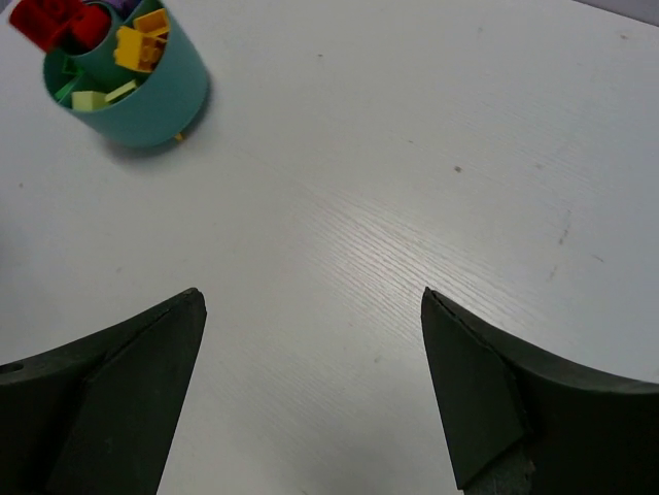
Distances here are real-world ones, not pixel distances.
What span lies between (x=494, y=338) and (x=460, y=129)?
1.125 ft

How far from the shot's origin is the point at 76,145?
50.4cm

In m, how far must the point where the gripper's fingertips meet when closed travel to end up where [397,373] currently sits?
0.23

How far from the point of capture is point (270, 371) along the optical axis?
38.0 centimetres

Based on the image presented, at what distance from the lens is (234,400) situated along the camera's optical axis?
38.0cm

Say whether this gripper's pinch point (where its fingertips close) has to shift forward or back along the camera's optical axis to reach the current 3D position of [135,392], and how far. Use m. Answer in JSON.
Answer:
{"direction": "back", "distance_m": 0.052}

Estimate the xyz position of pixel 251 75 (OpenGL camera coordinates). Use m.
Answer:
(-0.091, 0.208, -0.470)

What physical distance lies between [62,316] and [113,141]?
21.5 cm

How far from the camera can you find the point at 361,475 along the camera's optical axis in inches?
13.40

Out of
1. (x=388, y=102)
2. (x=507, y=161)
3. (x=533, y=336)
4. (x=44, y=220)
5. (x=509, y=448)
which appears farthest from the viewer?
(x=44, y=220)

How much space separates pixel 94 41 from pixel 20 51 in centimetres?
31.4

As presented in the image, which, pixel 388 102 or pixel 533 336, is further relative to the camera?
pixel 388 102

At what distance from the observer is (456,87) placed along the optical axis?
0.41 m

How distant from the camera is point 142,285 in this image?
1.423ft

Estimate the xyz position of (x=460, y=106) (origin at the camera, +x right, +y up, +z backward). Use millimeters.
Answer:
(131, 147, -403)

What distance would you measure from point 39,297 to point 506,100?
55.1 centimetres

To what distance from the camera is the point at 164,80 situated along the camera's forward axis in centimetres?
39.2

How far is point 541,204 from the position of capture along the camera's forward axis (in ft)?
1.19

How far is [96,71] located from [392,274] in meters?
0.35

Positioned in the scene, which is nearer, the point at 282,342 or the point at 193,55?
the point at 282,342

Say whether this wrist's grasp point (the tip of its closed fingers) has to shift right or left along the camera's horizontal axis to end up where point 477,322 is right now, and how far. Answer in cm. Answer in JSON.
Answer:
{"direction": "right", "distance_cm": 4.8}

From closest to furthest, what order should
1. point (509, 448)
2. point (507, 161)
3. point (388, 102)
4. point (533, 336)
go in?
point (509, 448) < point (533, 336) < point (507, 161) < point (388, 102)

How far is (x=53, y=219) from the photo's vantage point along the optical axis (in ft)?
1.59

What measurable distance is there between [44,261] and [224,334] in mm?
254

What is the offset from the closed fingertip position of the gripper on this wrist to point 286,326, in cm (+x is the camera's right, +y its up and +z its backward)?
(-3.5, -5.3, -23.8)

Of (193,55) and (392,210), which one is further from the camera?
(193,55)

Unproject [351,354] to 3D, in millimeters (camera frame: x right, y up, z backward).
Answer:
(20, -91, -367)
